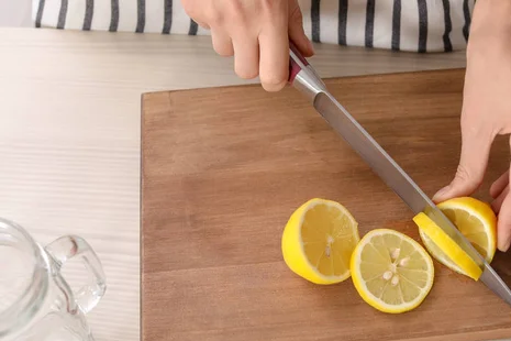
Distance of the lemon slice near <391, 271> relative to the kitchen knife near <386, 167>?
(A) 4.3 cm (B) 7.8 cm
B
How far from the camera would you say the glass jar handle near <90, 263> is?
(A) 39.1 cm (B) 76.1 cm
B
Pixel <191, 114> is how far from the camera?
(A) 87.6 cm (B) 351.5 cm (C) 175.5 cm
A
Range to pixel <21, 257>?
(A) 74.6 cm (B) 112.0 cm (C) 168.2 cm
A
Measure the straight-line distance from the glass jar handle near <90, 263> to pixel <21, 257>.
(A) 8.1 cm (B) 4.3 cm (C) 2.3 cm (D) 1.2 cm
B
